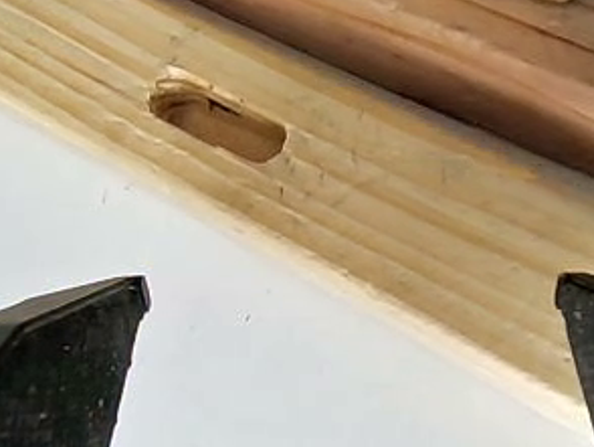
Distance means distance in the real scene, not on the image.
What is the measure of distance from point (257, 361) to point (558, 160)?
0.255 feet

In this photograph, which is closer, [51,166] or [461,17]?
[461,17]

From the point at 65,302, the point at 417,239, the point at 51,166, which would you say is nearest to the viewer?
the point at 65,302

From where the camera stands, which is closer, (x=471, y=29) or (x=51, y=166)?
(x=471, y=29)

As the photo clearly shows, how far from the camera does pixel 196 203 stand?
0.401 feet

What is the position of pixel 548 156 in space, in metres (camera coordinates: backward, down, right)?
(-0.128, -0.014, 0.054)

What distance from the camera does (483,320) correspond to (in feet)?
0.34

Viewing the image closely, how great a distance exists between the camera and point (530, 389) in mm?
100

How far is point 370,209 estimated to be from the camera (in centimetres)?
11.4

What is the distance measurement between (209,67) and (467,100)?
5.4 cm

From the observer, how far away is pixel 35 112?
0.13 meters

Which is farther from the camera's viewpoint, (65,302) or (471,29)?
(471,29)

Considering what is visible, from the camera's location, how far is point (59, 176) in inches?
6.18

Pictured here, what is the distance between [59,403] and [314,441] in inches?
2.57

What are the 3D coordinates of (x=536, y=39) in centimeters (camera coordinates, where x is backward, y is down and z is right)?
(-11.1, -3.3, 4.4)

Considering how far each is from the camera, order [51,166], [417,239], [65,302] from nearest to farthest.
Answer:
[65,302] < [417,239] < [51,166]

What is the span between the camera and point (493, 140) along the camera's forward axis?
116 millimetres

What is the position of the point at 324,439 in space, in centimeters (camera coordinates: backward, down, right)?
(-12.5, 4.5, 0.6)

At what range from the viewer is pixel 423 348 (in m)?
0.13

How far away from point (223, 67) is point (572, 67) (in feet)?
0.22

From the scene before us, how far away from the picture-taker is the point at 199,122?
0.13m

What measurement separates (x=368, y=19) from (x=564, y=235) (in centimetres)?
5.7
